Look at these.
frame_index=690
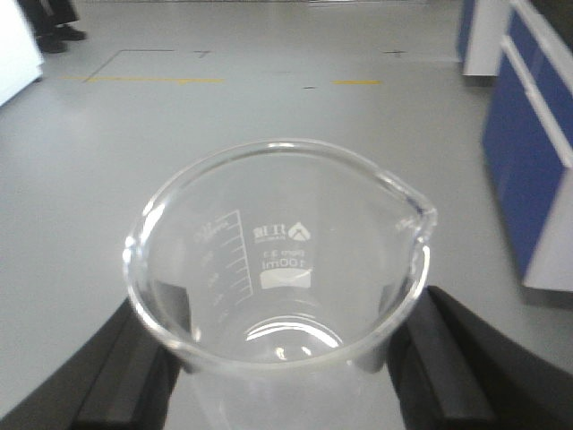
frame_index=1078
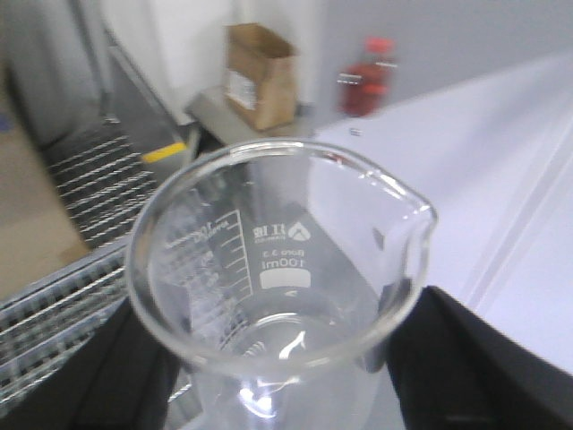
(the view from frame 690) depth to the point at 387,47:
3.0m.
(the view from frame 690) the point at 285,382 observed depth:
0.1m.
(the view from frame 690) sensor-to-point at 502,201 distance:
1.6m.
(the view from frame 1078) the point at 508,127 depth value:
0.7m.
